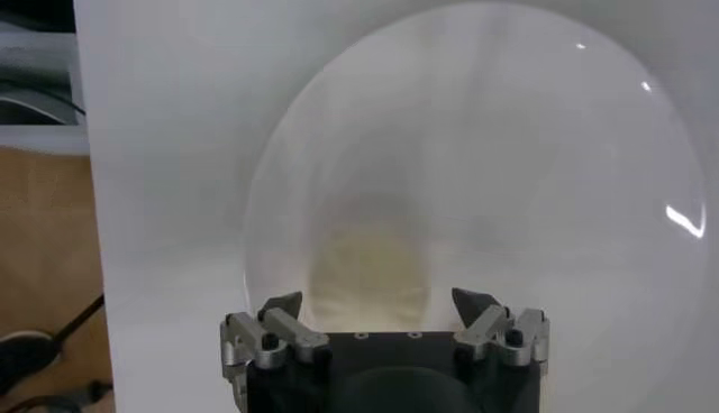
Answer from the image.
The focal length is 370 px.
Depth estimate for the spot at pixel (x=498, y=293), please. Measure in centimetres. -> Around 26.4 centimetres
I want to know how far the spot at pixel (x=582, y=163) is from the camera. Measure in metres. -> Around 0.254 metres
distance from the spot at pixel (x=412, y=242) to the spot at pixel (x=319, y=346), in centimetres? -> Around 12.3 centimetres
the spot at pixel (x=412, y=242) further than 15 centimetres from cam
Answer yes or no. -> Yes
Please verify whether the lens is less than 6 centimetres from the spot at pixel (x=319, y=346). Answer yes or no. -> No
